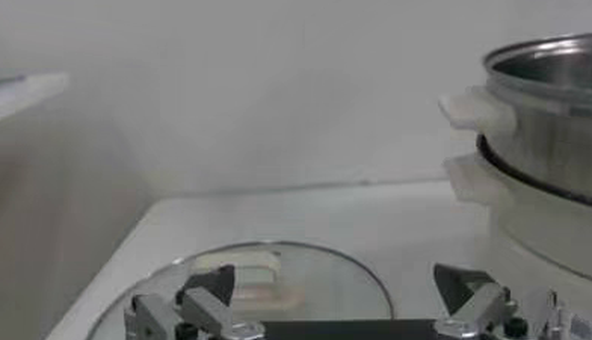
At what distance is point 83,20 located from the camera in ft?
2.247

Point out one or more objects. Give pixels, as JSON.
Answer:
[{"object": "cover", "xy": [237, 290]}]

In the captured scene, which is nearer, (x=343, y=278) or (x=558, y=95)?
(x=558, y=95)

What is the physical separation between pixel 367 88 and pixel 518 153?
36.5 centimetres

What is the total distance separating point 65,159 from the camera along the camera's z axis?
2.504ft

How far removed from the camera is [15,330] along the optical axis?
0.889 metres

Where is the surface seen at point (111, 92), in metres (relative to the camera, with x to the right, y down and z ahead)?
(-0.267, -0.112, 0.721)

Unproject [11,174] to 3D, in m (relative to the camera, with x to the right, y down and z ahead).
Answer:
(-0.441, 0.007, 0.777)

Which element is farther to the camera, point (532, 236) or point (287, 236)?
point (287, 236)

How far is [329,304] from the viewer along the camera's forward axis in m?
0.482

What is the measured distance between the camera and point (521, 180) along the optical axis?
0.345 metres

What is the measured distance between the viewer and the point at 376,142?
0.723 metres

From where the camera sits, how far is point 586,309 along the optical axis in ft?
1.090

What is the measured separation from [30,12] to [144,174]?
273 millimetres

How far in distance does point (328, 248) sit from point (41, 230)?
0.503 meters

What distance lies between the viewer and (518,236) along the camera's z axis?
0.372 m

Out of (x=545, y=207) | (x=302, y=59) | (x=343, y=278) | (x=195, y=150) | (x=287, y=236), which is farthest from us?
(x=195, y=150)

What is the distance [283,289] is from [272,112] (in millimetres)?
324
